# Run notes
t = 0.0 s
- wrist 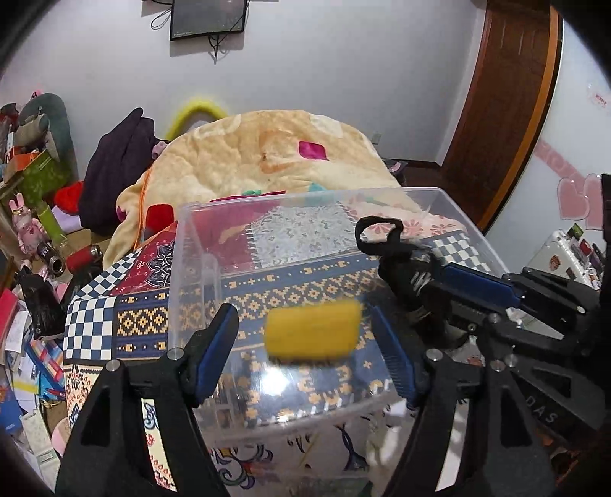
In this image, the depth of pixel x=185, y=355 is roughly 7.2 cm.
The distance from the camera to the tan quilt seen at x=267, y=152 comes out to 59.8 cm.
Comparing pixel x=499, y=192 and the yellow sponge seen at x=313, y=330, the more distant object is pixel x=499, y=192.
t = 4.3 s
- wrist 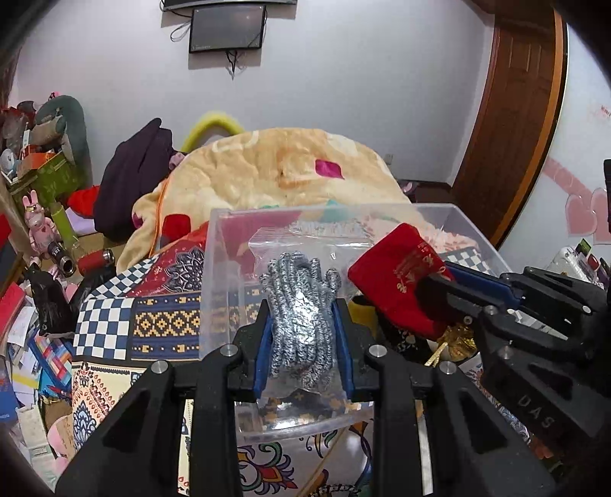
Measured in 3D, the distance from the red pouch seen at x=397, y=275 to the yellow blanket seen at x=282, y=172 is 55.7 cm.
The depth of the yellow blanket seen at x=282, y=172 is 62.5 cm.
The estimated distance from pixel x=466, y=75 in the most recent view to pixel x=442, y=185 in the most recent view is 118.9 cm.
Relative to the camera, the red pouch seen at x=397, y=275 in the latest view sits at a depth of 12.8 cm.
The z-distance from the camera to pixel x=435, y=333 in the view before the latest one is 13.4 cm.
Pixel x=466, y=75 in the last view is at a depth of 125.8 cm.
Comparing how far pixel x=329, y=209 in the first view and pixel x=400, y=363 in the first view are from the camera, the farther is pixel x=329, y=209 in the first view.
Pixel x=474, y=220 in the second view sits 179.8 cm from the camera.
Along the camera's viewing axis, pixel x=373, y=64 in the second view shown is 115.1 cm out.
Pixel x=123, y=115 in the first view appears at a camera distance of 90.3 cm.
